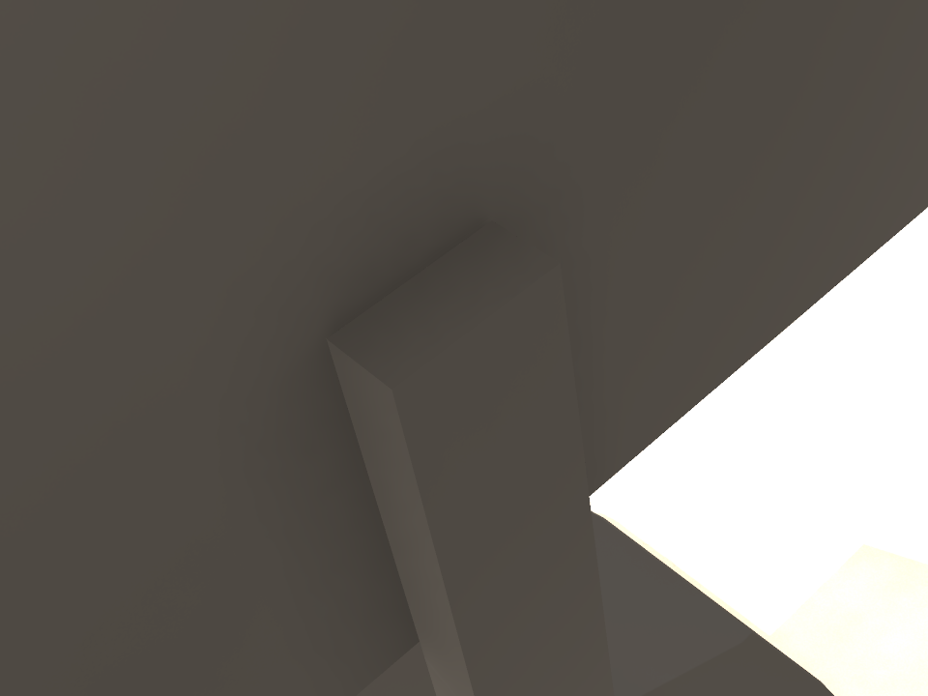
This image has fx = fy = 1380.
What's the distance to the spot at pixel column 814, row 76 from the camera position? About 17.0 inches.
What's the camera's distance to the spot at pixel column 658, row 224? About 16.3 inches.
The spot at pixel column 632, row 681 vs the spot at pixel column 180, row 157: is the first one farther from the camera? Yep.
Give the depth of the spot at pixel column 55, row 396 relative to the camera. About 11.3 inches.
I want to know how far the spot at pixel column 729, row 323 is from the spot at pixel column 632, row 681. About 6.7 inches.
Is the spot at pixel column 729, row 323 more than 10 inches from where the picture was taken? Yep.
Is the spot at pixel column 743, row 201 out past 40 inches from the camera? Nope.
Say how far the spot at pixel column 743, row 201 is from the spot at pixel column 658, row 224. About 1.7 inches.
